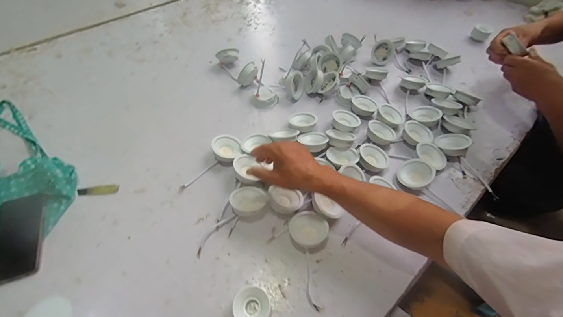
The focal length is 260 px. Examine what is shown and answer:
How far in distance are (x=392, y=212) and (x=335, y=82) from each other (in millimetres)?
434

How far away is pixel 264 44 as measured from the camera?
881 millimetres

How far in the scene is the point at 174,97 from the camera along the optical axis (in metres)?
0.720

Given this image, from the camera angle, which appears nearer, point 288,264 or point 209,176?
point 288,264

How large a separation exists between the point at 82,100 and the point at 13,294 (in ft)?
1.603

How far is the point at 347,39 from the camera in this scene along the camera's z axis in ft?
2.679

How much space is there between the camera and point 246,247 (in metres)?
0.491

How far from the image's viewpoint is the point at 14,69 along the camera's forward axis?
0.763 metres

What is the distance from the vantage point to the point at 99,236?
0.500 metres

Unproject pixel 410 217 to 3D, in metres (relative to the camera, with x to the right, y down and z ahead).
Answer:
(0.189, 0.086, 0.380)

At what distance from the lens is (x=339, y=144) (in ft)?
1.950

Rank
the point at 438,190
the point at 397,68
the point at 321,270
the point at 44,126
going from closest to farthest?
the point at 321,270 → the point at 438,190 → the point at 44,126 → the point at 397,68

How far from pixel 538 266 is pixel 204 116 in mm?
658

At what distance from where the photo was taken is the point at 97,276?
17.89 inches

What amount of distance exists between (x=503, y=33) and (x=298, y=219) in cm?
65.3

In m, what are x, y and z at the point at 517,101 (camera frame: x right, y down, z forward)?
(0.654, -0.157, 0.721)

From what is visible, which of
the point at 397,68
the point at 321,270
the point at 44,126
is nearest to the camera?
the point at 321,270

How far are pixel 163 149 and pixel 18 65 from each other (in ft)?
1.911

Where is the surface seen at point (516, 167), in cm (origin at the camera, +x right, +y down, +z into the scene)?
(61.1, 2.4, 67.5)

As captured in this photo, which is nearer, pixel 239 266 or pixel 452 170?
pixel 239 266

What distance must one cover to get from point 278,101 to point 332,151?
0.742ft

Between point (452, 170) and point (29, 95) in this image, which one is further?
point (29, 95)

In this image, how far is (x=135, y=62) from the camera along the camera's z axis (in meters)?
0.816
